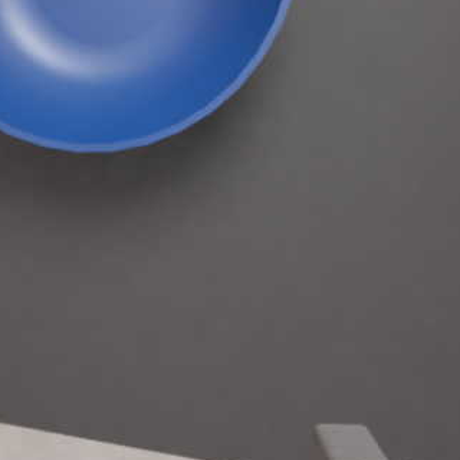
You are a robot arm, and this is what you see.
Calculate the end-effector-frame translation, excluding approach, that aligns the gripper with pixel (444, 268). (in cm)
Right: 13 centimetres and up: 0 centimetres.

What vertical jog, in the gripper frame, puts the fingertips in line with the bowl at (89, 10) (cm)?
Up: 12 centimetres.

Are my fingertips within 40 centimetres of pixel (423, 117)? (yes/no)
Yes.

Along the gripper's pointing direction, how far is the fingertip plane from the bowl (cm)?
Approximately 16 centimetres.

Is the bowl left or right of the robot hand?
Left.

